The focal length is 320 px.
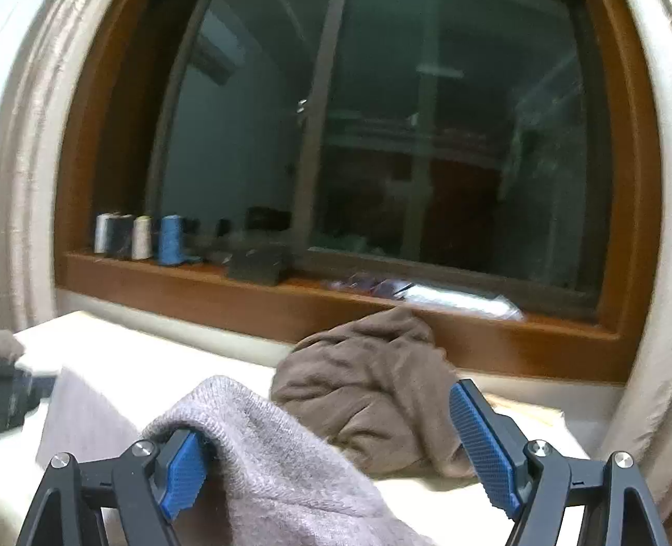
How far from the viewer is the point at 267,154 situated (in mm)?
757

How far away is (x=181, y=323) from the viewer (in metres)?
0.628

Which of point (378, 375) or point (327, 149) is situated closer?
point (378, 375)

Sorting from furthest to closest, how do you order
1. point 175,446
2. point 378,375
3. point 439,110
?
point 439,110, point 378,375, point 175,446

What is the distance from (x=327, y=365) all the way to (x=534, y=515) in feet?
1.358

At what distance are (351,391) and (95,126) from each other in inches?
39.83

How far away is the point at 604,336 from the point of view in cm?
46.8

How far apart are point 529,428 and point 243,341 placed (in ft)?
1.794

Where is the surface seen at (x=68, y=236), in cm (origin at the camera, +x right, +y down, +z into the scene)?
(-78.8, -12.3, 69.5)

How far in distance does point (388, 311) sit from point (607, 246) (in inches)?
22.06

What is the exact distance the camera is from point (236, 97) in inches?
29.95

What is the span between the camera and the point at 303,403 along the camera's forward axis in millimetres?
423

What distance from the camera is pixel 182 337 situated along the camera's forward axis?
63.3cm

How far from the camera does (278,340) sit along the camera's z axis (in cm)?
58.8

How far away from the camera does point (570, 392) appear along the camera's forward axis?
48.9 cm

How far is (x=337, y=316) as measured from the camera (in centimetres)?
55.9

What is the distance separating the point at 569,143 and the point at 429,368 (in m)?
0.703

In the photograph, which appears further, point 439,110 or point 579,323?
point 439,110

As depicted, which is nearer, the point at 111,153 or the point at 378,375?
the point at 378,375

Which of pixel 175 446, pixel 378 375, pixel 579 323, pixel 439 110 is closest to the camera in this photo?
pixel 175 446

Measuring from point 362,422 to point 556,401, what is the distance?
0.451 metres

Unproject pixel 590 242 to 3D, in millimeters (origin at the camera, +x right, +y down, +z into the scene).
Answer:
(627, -88, 602)

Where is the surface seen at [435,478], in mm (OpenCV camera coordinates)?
(119, 244, 310)
